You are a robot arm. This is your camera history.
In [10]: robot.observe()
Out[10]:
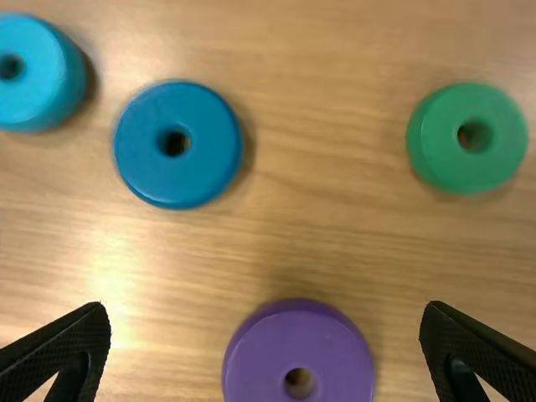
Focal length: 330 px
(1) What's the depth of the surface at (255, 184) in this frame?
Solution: 0.182 m
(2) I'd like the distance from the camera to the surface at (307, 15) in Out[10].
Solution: 0.186 m
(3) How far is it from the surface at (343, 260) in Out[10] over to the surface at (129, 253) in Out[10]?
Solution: 0.119 m
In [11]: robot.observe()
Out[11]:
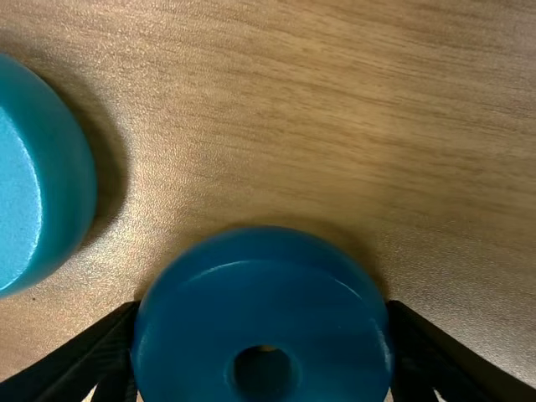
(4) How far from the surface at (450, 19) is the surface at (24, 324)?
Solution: 0.141 m
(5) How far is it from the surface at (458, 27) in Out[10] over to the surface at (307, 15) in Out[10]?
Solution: 0.087 m
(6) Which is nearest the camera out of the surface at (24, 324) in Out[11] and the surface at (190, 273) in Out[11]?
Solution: The surface at (190, 273) in Out[11]
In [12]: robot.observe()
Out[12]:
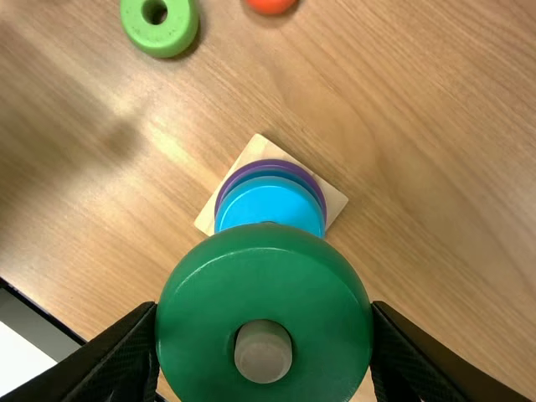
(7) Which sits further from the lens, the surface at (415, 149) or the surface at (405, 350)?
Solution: The surface at (415, 149)
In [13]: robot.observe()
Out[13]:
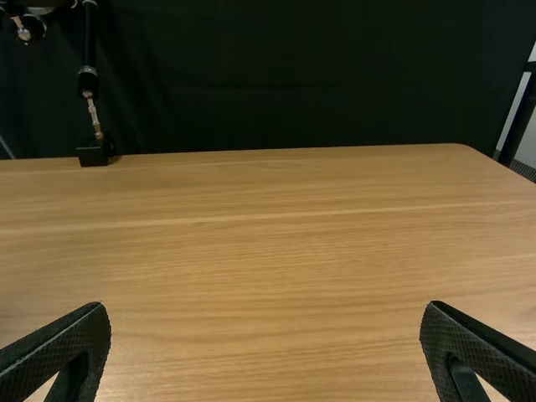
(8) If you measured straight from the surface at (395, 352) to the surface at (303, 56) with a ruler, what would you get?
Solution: 0.559 m
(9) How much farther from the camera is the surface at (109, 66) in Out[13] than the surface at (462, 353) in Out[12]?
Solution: 0.334 m
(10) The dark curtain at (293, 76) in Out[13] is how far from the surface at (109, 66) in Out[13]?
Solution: 0.357 m
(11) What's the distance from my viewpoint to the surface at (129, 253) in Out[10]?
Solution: 0.181 m
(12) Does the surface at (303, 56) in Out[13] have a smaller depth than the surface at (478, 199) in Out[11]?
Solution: No
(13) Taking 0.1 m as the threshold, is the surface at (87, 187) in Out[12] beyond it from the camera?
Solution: Yes
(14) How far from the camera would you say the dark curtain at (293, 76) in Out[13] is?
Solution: 0.655 m
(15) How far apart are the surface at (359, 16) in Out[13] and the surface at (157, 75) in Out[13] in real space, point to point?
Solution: 0.404 m
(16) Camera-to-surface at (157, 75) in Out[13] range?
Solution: 0.630 m
